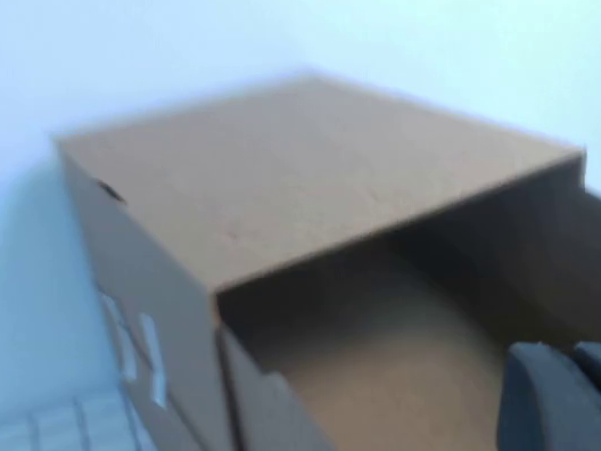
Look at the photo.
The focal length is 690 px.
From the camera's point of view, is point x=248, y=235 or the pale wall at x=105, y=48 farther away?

The pale wall at x=105, y=48

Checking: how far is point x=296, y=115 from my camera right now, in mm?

580 mm

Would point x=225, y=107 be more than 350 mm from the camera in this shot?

Yes

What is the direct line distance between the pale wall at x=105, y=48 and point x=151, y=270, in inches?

10.2 in

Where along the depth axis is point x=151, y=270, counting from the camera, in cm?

43.4 cm

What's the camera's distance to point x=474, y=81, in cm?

77.4 cm

